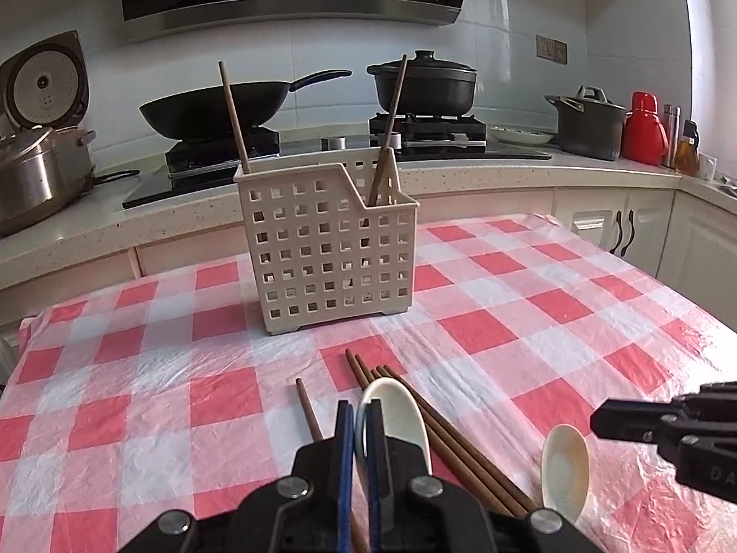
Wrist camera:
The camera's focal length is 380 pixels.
Tap the red flask on its side farthest from the wok. Does it scoot left or right as the camera sees it?
1) right
2) left
2) left
Is it false that the red flask is closer to the camera than the wok?
1) yes
2) no
1) yes
Would `dist(the red flask) < dist(the wok)` evaluate to true, with dist measured from the camera?
1) no
2) yes
1) no
If the red flask tows the wok behind it, which way is the pair heading in the image, right or left?
1) left
2) right
2) right
